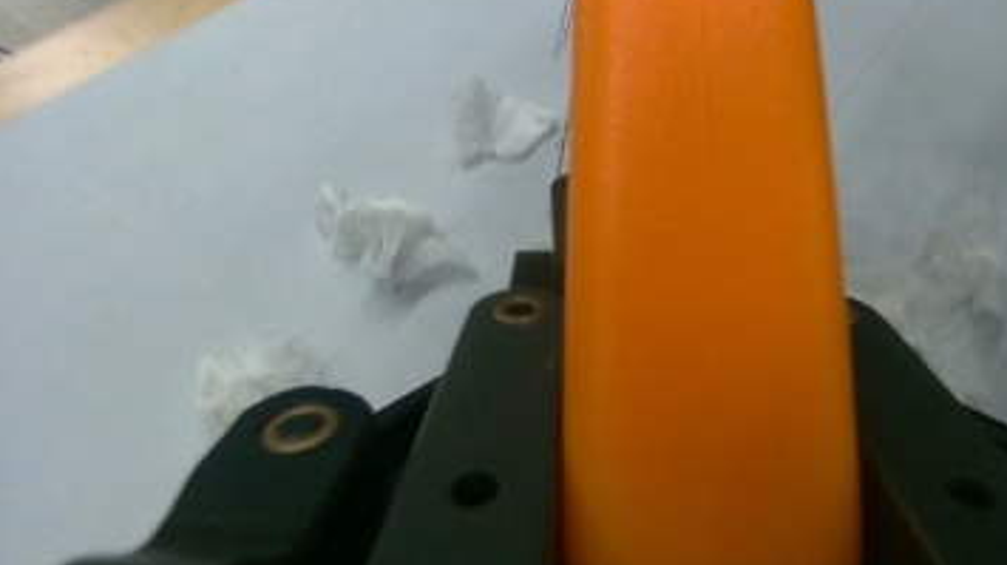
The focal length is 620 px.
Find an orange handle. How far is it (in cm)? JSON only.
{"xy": [713, 452], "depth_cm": 5.9}
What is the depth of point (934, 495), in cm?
5.7
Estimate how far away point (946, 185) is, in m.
0.231
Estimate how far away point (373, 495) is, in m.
0.069
